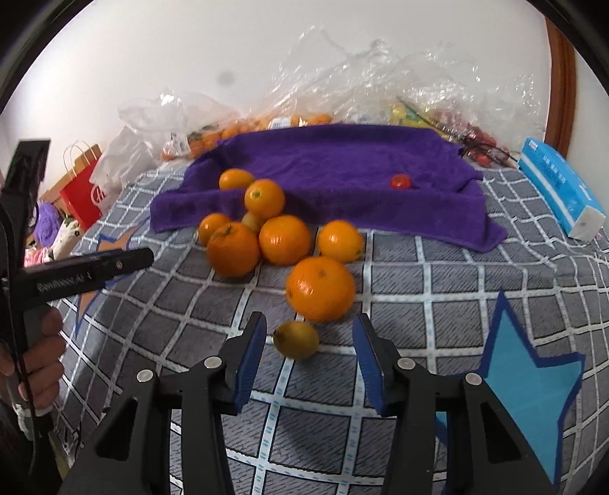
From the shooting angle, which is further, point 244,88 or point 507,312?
point 244,88

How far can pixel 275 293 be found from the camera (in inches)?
6.58

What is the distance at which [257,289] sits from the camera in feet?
0.56

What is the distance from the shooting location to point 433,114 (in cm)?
29.0

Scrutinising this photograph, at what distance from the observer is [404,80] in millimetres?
287

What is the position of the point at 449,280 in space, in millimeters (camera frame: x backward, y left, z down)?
(-141, -97, 15)

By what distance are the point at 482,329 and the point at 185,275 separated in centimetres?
23.9

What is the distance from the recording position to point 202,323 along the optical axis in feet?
0.50

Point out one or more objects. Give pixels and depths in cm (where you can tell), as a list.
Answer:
- blue tissue box (560, 190)
- purple towel (343, 171): 27.4 cm
- red cherry tomato (400, 182): 21.1 cm
- small yellow fruit (296, 339): 12.1 cm

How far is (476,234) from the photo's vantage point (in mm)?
161

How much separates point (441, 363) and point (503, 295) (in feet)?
0.24

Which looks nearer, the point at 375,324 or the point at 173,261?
the point at 375,324

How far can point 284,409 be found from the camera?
10.6 centimetres

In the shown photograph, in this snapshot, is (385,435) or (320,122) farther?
(320,122)

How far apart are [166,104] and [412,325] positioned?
1.578 feet

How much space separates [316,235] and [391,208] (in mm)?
68

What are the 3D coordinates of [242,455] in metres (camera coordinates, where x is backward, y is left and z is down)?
(-0.089, 0.035, 0.105)

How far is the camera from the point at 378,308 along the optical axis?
0.15 metres
